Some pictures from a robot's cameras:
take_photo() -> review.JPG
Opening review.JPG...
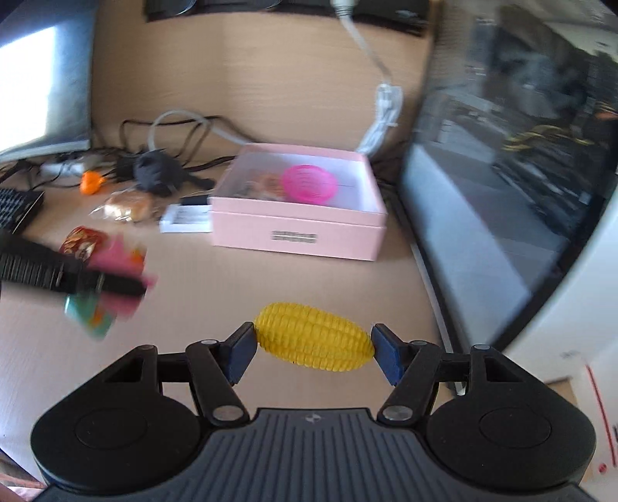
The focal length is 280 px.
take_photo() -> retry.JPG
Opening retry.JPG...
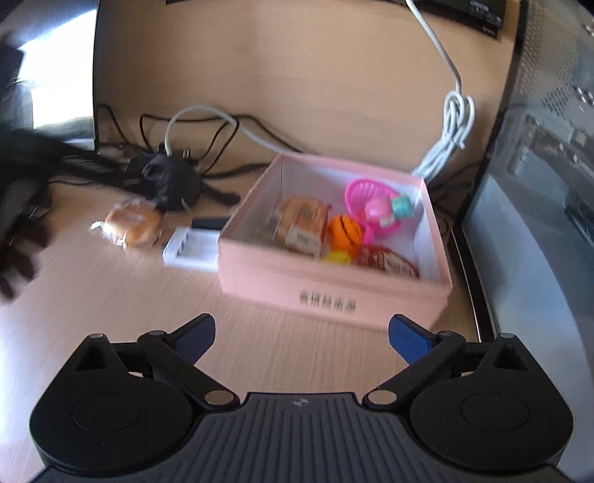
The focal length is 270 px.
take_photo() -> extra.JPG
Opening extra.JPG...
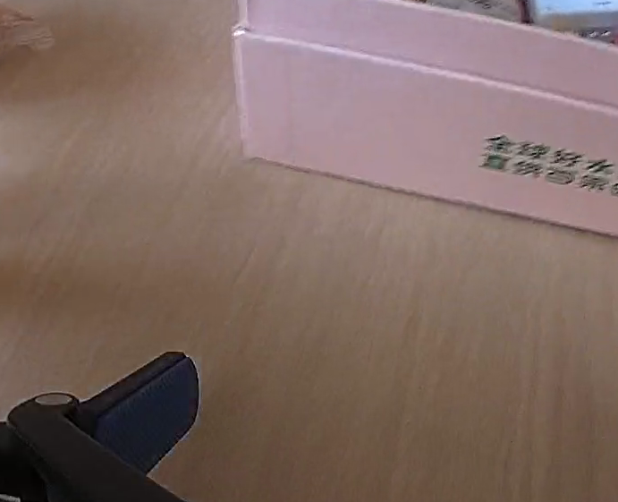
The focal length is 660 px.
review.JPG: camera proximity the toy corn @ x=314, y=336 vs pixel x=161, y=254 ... The toy corn @ x=314, y=336
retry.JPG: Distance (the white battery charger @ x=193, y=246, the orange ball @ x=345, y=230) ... 163 mm
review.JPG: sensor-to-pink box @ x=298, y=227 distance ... 309 mm
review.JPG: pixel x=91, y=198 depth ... 380 mm
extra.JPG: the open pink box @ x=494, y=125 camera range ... 172 mm
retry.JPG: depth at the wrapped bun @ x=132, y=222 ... 267 mm
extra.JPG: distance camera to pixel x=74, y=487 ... 72 mm
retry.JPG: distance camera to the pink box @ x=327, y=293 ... 216 mm
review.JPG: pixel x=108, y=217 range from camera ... 346 mm
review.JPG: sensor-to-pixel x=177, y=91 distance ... 409 mm
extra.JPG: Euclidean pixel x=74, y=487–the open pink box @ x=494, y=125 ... 141 mm
